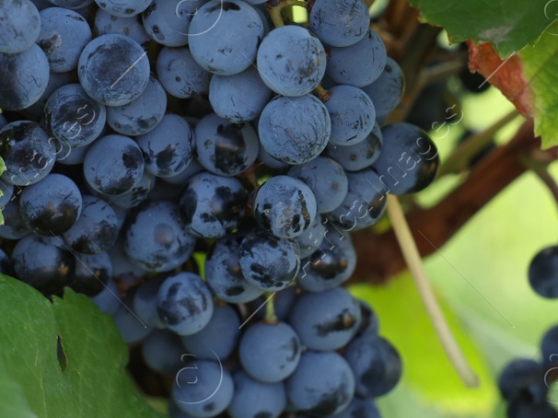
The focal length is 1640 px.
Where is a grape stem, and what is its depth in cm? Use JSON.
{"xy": [448, 208], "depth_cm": 41.4}
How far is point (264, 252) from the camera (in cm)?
33.1
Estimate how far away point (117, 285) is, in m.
0.347
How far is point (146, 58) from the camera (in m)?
0.326
